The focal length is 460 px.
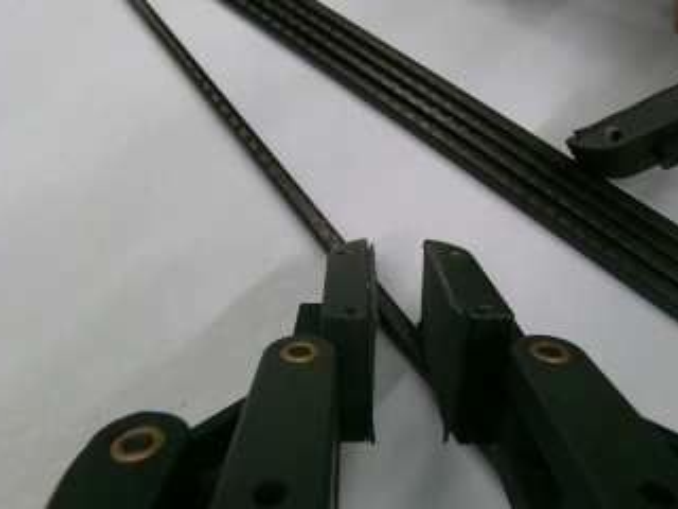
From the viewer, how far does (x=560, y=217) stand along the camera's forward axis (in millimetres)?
123

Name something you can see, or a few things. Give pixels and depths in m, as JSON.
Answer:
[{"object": "thin rod", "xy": [234, 117], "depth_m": 0.133}]

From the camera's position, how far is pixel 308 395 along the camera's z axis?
62 millimetres

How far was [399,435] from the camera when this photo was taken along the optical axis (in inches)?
4.05

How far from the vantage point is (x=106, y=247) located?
115 mm

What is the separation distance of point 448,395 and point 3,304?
10.2 cm

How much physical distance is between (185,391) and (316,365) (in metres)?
0.05

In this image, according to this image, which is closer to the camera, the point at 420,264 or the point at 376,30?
the point at 420,264

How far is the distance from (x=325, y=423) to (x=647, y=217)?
11.5cm

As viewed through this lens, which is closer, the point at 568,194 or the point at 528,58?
the point at 568,194

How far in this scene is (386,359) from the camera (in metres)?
0.11

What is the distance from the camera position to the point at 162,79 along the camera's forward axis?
0.14 m

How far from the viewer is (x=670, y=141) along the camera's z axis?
11.2 centimetres

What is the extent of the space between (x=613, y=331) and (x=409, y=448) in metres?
0.06

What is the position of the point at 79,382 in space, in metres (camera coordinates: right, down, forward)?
(-0.057, 0.028, 0.103)

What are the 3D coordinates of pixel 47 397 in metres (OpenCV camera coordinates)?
(-0.063, 0.031, 0.101)

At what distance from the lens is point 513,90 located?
0.483 feet

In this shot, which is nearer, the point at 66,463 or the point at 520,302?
the point at 66,463
